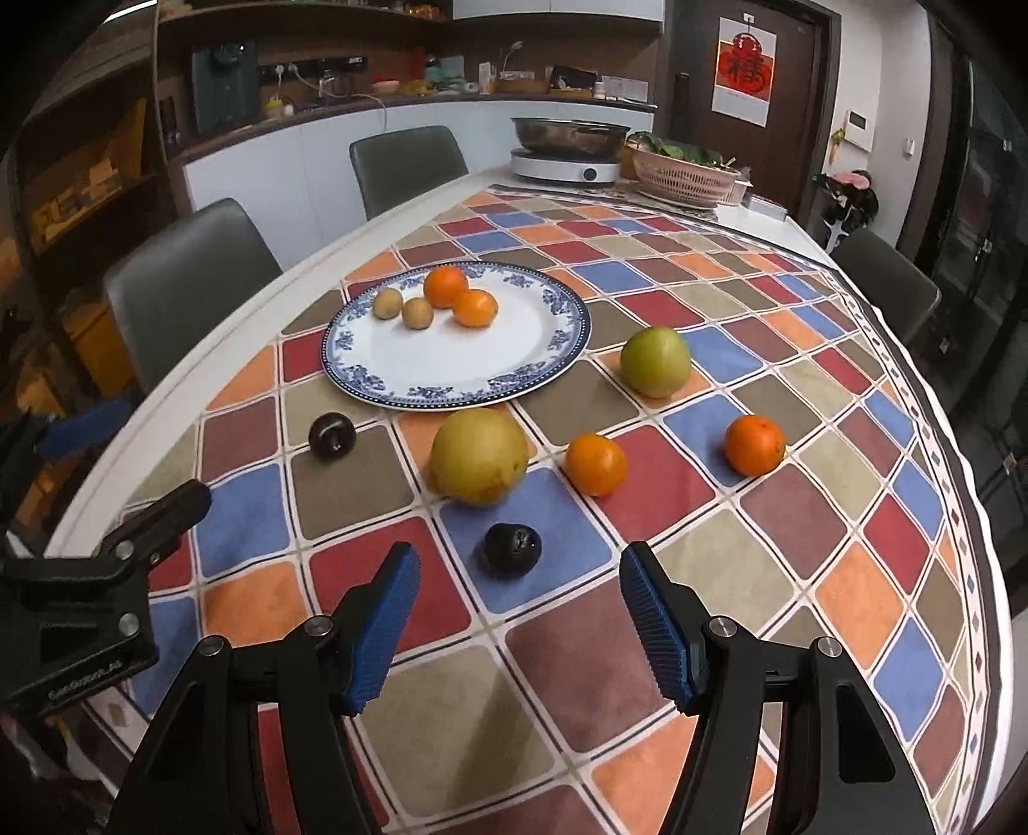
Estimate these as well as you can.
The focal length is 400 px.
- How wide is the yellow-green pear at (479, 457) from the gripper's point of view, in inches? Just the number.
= 1.8
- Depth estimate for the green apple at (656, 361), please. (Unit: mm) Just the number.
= 236
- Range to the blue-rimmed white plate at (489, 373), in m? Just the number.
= 0.272
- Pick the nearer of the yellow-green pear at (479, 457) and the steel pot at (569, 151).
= yellow-green pear
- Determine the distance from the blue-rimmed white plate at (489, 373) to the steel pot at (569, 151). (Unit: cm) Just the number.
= 67.5
